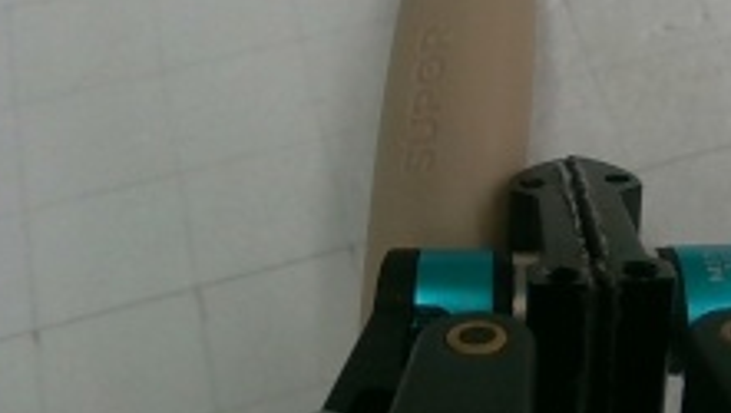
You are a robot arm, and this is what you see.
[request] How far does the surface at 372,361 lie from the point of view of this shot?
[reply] 75 millimetres
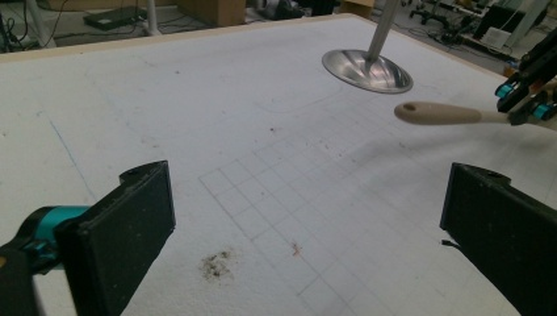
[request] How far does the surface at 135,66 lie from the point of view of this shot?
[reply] 353 millimetres
